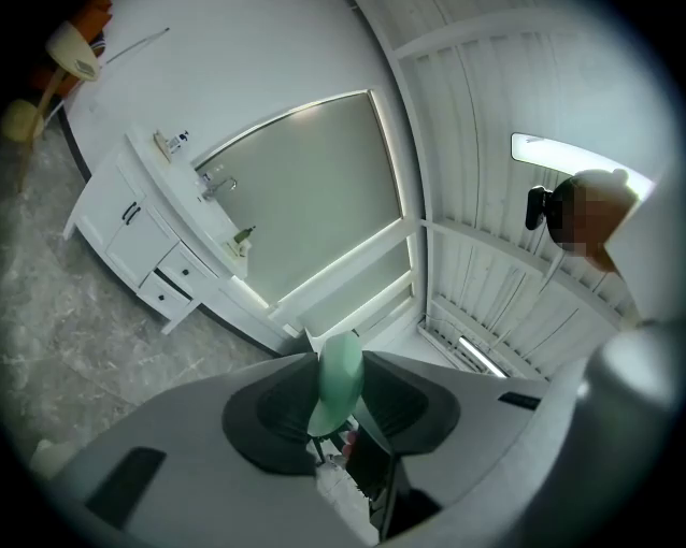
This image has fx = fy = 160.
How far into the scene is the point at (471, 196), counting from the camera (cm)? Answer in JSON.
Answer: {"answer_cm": 136.2}
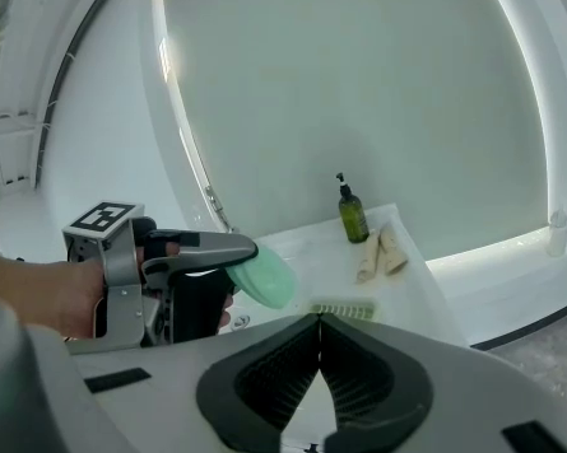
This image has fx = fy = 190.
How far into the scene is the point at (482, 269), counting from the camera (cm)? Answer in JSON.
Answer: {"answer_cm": 51.1}
